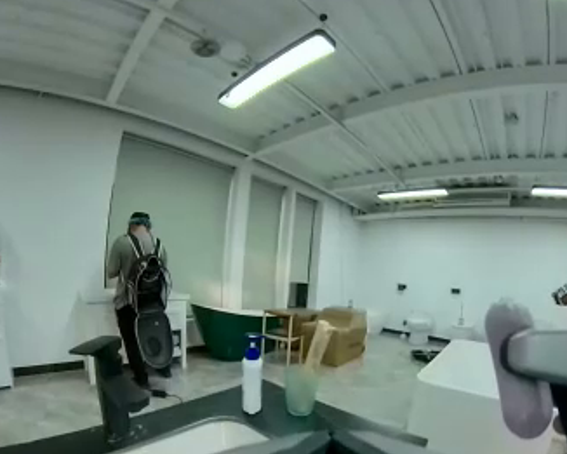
Operator: What is the distance between the camera and the spot at pixel (333, 101)?
Robot: 2.70 metres
Operator: If I'm looking through this camera, how far away is the spot at pixel (439, 91)?
Robot: 1.99 metres
Operator: Is the spot at pixel (385, 214) less than 2 metres away from where the picture was taken? Answer yes or no.
Robot: No
Operator: Compared to the spot at pixel (193, 440), how much farther from the lens is the spot at pixel (322, 374)?
Robot: 2.02 metres
Operator: What is the depth separation between the spot at pixel (524, 105) and the spot at pixel (235, 188), the farther of the two?
Robot: 1.83 metres
Operator: How far is the spot at pixel (193, 440) from the spot at pixel (333, 101)?
Robot: 2.95 metres
